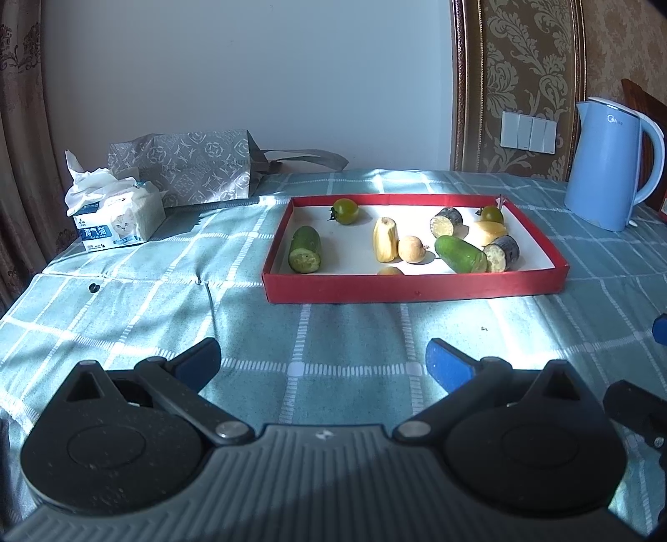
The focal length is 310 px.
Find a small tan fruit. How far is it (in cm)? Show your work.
Position in the image: (411, 249)
Opposite edges: (411, 263), (412, 235)
Span in pixels = sqrt((412 - 411)**2 + (263 - 235)**2) = 28 px
Real span ~ 2.9 cm
Depth = focal length * real span / span in pixels = 310 * 2.9 / 28 = 32.1 cm
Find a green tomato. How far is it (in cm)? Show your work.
Position in the image: (345, 211)
Opposite edges: (332, 205), (357, 217)
Span in pixels = sqrt((357 - 332)**2 + (217 - 205)**2) = 28 px
Real span ~ 3.6 cm
Depth = focal length * real span / span in pixels = 310 * 3.6 / 28 = 39.9 cm
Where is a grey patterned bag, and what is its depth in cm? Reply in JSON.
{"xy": [188, 167], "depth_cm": 48.2}
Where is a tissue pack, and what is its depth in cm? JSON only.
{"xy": [119, 219], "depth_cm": 38.1}
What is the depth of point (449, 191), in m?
0.513
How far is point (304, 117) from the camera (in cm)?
70.8
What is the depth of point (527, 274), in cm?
25.0
